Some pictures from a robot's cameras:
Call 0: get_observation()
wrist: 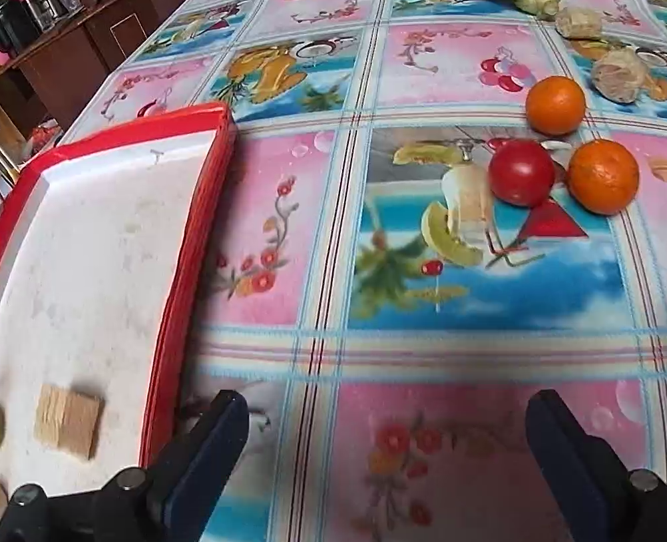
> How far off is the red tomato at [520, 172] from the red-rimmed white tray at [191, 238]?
That's roughly 148mm.
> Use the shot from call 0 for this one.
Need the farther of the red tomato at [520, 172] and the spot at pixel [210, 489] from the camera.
The red tomato at [520, 172], by depth.
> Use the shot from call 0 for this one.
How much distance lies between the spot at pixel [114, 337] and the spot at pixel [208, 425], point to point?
123mm
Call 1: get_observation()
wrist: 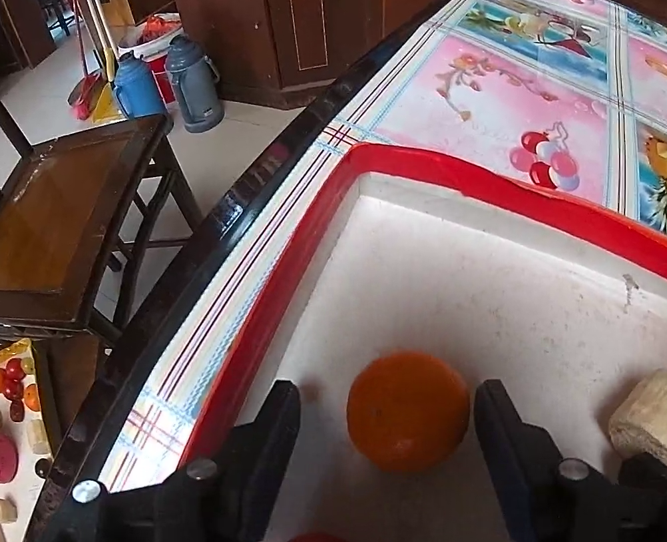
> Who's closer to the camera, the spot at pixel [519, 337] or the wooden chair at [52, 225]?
The spot at pixel [519, 337], I think.
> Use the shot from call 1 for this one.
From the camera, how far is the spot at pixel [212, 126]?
1372mm or so.
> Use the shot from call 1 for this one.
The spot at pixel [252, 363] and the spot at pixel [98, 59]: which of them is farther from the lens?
The spot at pixel [98, 59] sits farther back.
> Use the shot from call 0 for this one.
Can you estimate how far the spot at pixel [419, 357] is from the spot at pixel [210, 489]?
About 94mm apart.
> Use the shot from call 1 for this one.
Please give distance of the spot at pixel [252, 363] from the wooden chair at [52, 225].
roughly 638mm
